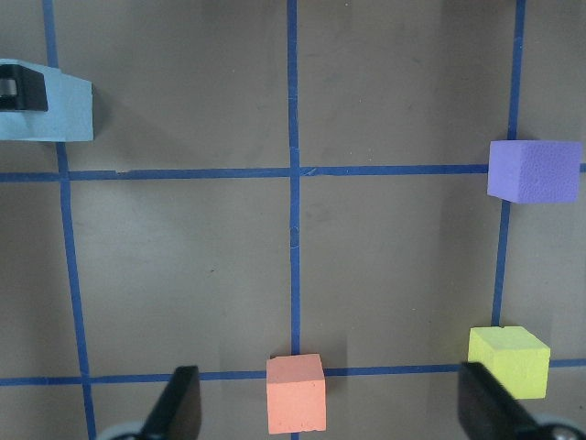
Fingertips: closer than 300 mm to the yellow cube at (511, 353)? Write 1 for yes and 0 for no.
0

